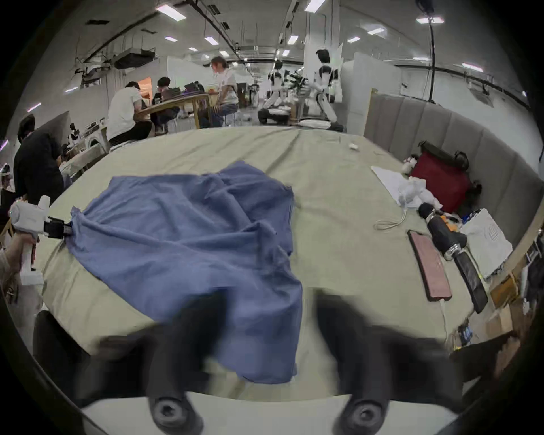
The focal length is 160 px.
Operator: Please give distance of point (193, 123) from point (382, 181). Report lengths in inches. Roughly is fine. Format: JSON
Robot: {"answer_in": 112}
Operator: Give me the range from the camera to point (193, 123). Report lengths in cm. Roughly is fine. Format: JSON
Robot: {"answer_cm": 221}
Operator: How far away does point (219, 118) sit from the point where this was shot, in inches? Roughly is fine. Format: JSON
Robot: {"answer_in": 70}
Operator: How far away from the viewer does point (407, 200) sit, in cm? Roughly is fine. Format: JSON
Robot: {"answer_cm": 33}
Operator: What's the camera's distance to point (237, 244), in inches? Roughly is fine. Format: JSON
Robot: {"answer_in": 9}
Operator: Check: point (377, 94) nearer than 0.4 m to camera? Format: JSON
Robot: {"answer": false}
